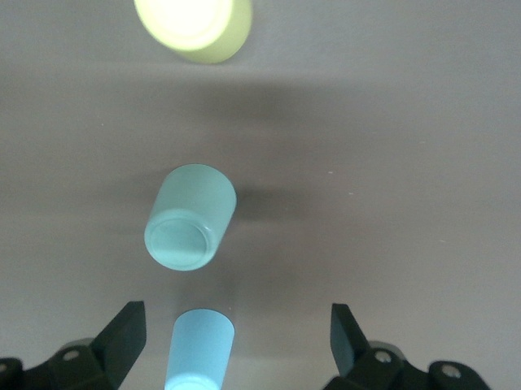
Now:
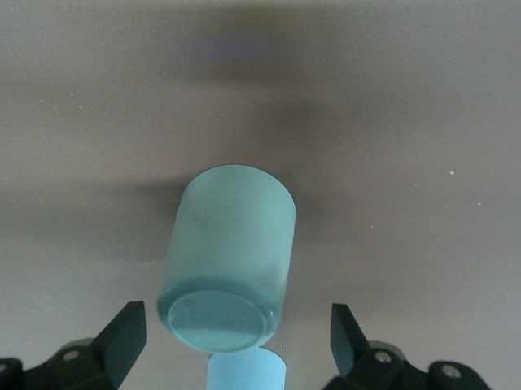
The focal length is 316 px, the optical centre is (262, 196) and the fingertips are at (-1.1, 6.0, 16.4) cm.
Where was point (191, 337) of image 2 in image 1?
[163, 255]
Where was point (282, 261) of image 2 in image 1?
[223, 216]
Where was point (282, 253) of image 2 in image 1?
[224, 212]
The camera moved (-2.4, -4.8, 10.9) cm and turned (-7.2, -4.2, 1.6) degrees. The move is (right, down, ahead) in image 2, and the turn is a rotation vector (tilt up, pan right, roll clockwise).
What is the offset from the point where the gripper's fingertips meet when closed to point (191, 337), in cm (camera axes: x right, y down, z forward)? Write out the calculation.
Match in image 1: (163, 255)
Lens distortion: small
With the camera's turn undone = (163, 255) rotated by (7.2, 4.2, -1.6) degrees = (190, 216)
Shift in y = 216 - 337 = -121 px
Pixels from centre = 216 - 196 = 20 px
Depth = (focal length * move down - pixels from centre * move ahead) / shift = (316 * (-4.8) - 20 * 10.9) / (-121) = (-1516.8 - 218) / (-121) = -1734.8 / (-121) = 14.3 cm
Right of the camera = (x - centre x) * depth / focal length = (191 - 262) * 14.3 / 316 = -3.2 cm
Down from the camera = (y - centre y) * depth / focal length = (337 - 196) * 14.3 / 316 = 6.4 cm
Offset = (right, down, depth) - fingertips = (-3.2, 6.4, 14.3) - (-1.1, 6.0, 16.4) = (-2.1, 0.4, -2.1) cm
Is that point where the fingertips would close? maybe
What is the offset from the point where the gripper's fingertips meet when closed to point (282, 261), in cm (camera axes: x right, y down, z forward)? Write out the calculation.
Match in image 1: (223, 216)
Lens distortion: small
With the camera's turn undone = (223, 216) rotated by (7.2, 4.2, -1.6) degrees = (246, 177)
Shift in y = 177 - 261 = -84 px
Pixels from centre = 177 - 196 = -19 px
Depth = (focal length * move down - pixels from centre * move ahead) / shift = (316 * (-4.8) - (-19) * 10.9) / (-84) = (-1516.8 - (-207.1)) / (-84) = -1309.7 / (-84) = 15.6 cm
Right of the camera = (x - centre x) * depth / focal length = (282 - 262) * 15.6 / 316 = 1.0 cm
Down from the camera = (y - centre y) * depth / focal length = (261 - 196) * 15.6 / 316 = 3.2 cm
Offset = (right, down, depth) - fingertips = (1.0, 3.2, 15.6) - (-1.1, 6.0, 16.4) = (2.1, -2.8, -0.8) cm
Is that point where the fingertips would close? no
